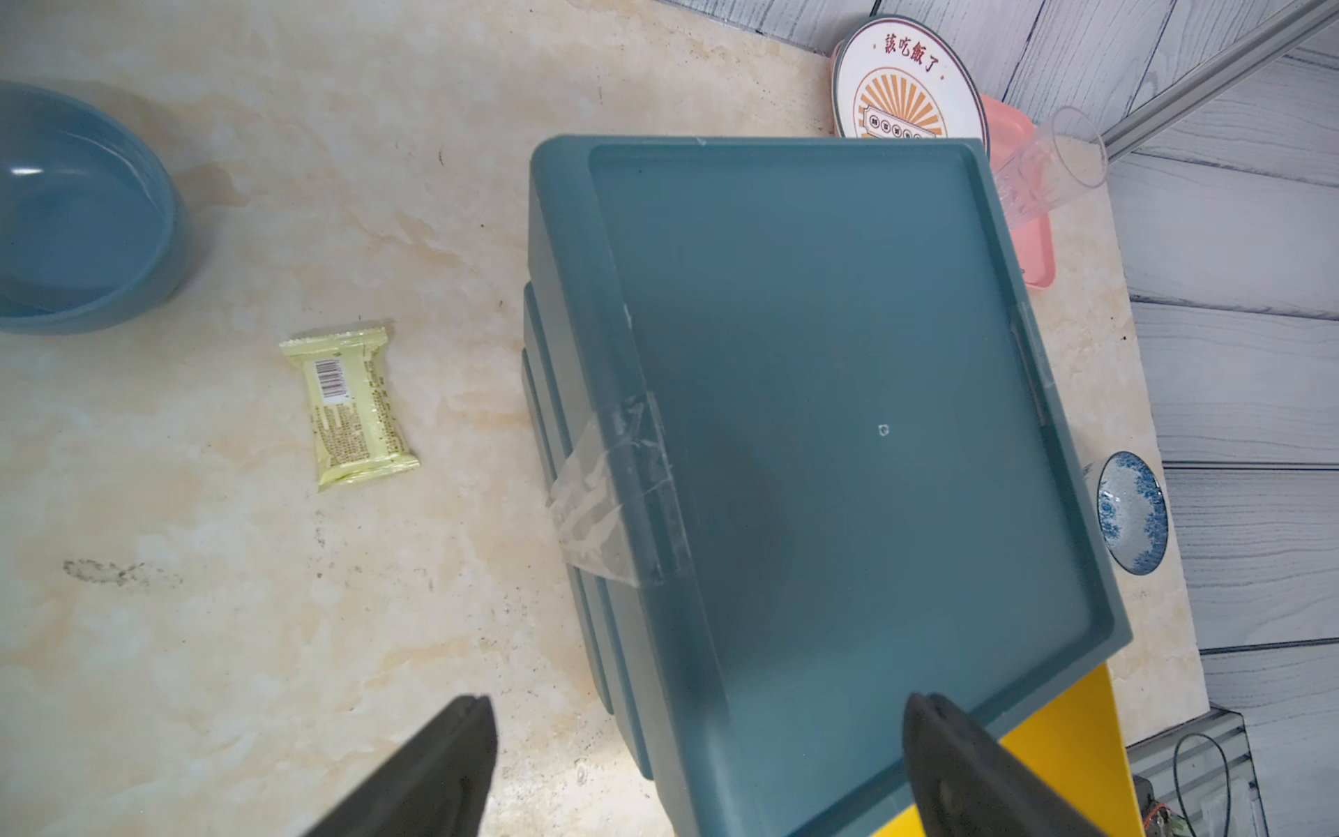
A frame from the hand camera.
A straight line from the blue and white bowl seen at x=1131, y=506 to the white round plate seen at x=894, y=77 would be 49 cm long.
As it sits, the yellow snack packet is 2 cm tall.
